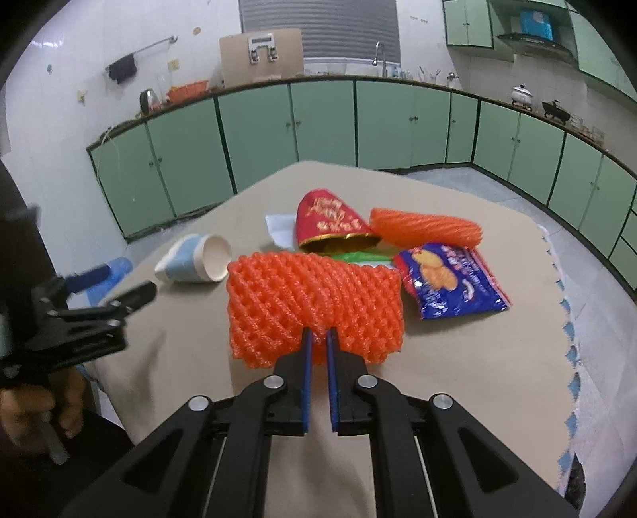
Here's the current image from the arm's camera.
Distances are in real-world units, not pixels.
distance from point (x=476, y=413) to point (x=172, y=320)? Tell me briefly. Roughly 11.5 inches.
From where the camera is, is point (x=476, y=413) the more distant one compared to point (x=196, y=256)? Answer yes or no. No.
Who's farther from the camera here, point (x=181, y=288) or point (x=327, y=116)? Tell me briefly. Point (x=327, y=116) is further away.
